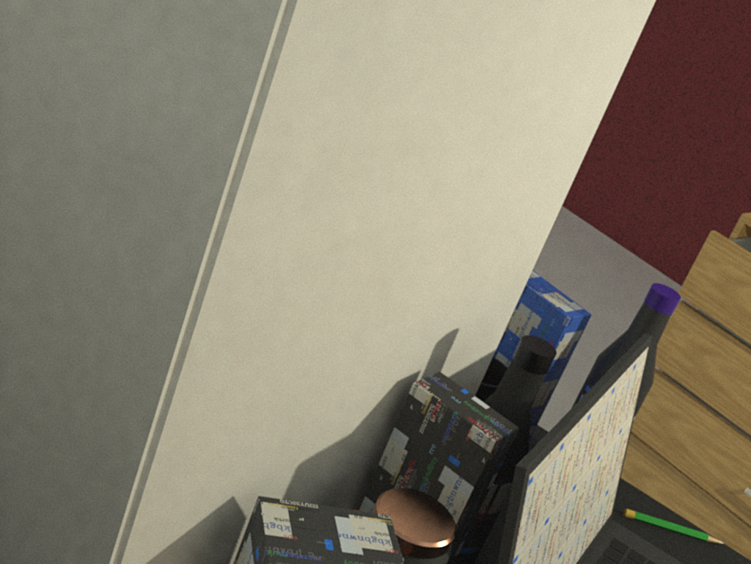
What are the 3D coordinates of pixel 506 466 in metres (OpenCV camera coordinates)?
(0.105, 0.148, 0.894)

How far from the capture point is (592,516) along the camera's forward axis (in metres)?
1.016

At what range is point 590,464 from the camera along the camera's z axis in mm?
949

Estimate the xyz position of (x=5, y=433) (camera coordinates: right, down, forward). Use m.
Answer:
(-0.224, 0.092, 0.676)

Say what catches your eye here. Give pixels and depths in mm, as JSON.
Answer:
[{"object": "jar", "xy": [419, 525], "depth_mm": 784}, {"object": "box", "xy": [444, 451], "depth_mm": 844}]

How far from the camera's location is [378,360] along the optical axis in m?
0.801

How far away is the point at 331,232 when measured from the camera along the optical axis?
0.642 meters

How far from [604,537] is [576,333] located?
0.198m

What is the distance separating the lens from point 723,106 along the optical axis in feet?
11.880

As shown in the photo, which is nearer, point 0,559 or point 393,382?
point 0,559

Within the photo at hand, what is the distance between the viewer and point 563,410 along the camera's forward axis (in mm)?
2750

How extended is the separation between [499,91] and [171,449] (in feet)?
1.013

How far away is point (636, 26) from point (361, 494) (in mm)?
434

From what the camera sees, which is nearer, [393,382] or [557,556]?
[393,382]

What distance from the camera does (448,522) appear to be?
799mm

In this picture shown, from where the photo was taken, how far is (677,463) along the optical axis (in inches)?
80.75

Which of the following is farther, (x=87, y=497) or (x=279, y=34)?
(x=87, y=497)

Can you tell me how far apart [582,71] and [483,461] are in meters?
0.297
